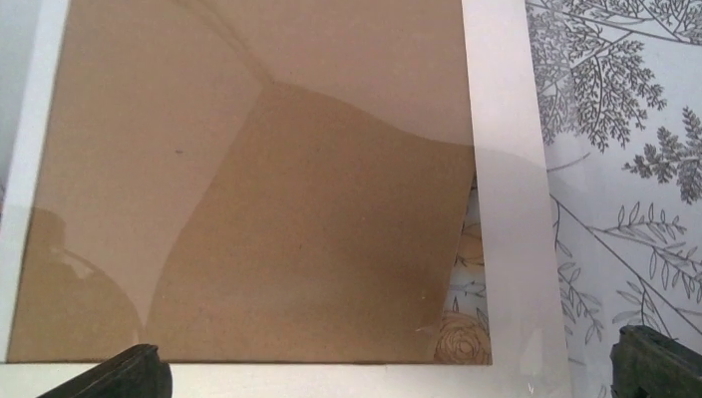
What distance is point [472, 158] from the camera at?

167 millimeters

Point [253, 12] is how far from the camera?

203 millimeters

Checking: how far is point [148, 121] from my camera right now?

201 millimeters

how much deeper in the frame is point [183, 129] than point [517, 233]

37 millimeters

Find the depth of point [104, 295].

185 millimeters

Estimate, in the real 3D scene, the distance from point [390, 171] to point [183, 129].

96 millimeters

Where along the depth axis is point [390, 171], counting from the camera?

172 millimeters

